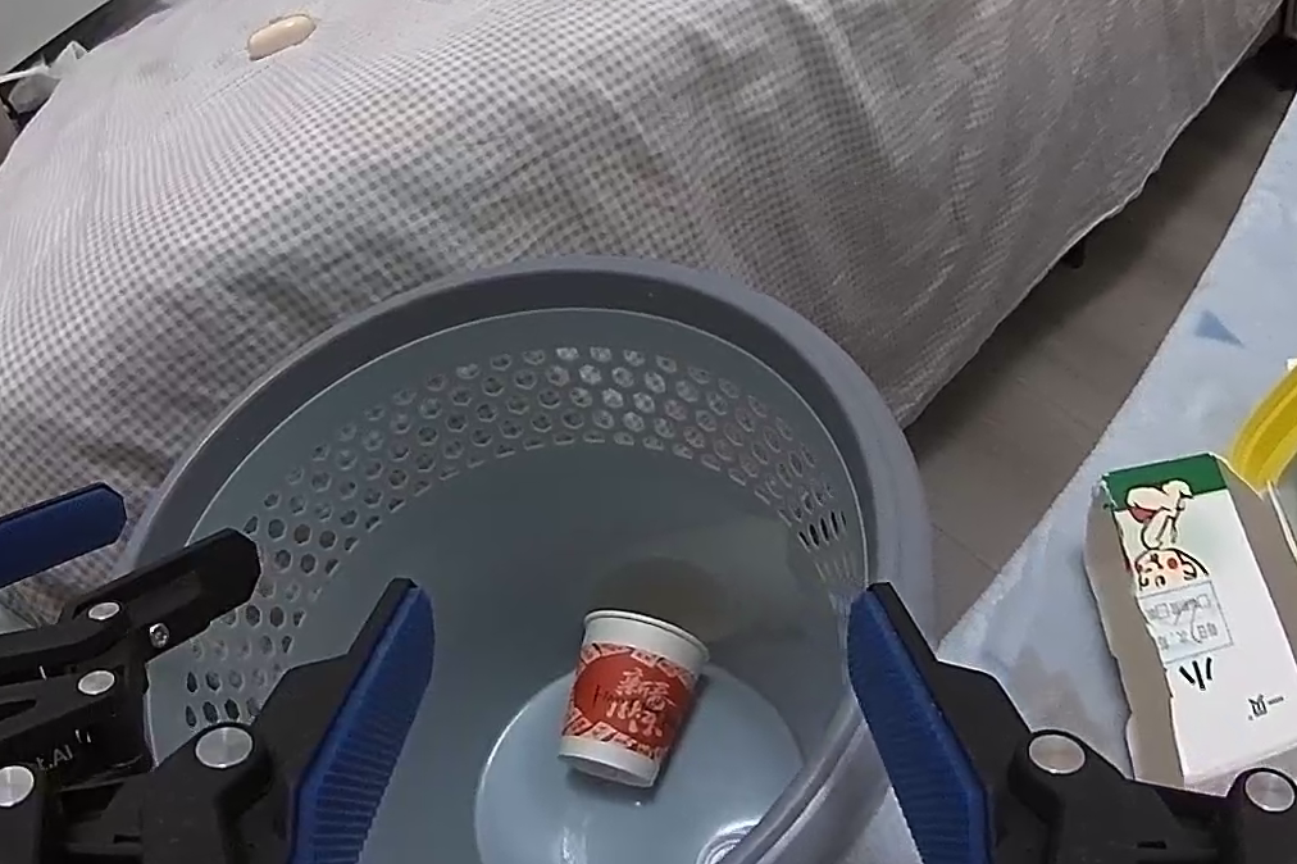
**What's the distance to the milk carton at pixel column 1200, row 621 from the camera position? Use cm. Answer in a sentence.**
From where the picture was taken, the milk carton at pixel column 1200, row 621 is about 13.6 centimeters away.

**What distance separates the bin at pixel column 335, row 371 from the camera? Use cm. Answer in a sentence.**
The range from the camera to the bin at pixel column 335, row 371 is 30.3 centimeters.

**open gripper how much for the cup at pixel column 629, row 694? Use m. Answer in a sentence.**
To fit around the cup at pixel column 629, row 694, the fingers should spread 0.063 meters.

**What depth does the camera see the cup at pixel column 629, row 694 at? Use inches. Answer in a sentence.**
Along the camera's viewing axis, the cup at pixel column 629, row 694 is 15.0 inches out.

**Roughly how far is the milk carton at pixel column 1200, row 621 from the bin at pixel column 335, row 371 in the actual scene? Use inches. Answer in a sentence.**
The real-world distance between the milk carton at pixel column 1200, row 621 and the bin at pixel column 335, row 371 is approximately 12.0 inches.

